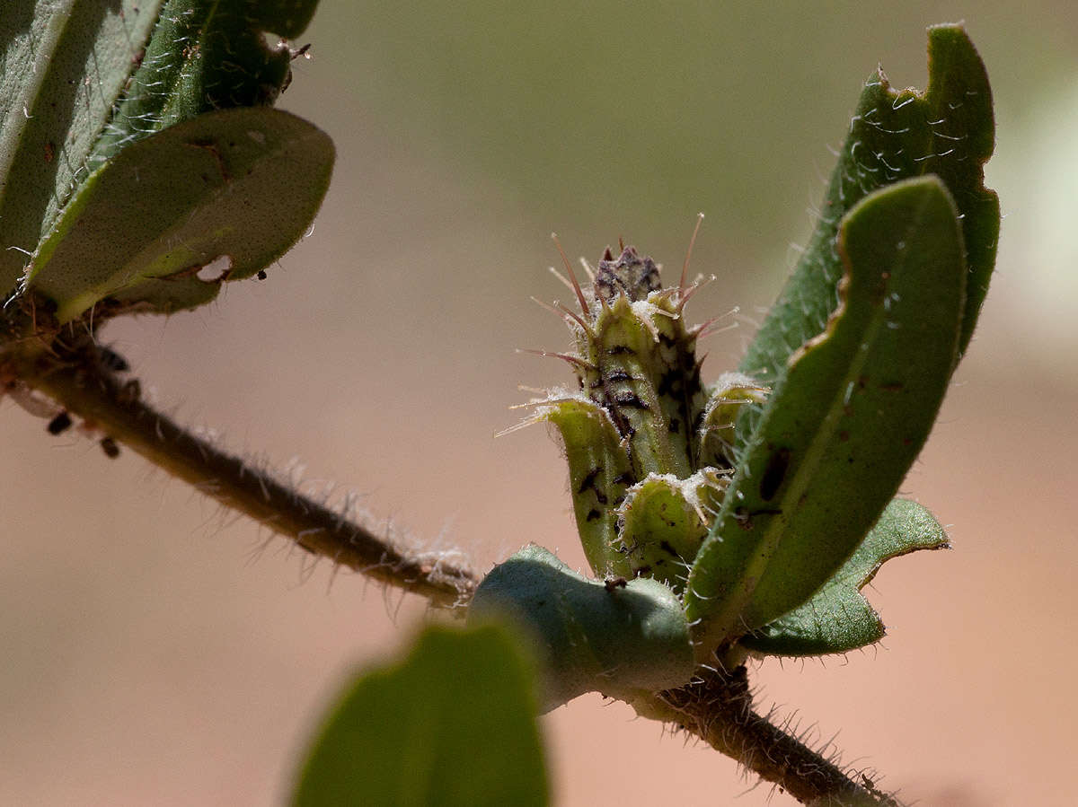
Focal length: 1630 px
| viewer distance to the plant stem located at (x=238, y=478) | 2.7 inches |
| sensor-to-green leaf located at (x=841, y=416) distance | 2.1 inches |
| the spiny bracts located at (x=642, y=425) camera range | 2.4 inches |
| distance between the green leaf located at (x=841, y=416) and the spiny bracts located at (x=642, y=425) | 0.4 inches |
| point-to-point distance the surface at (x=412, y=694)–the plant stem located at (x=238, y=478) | 1.2 inches |
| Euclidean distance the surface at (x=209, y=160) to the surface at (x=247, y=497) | 0.6 inches |
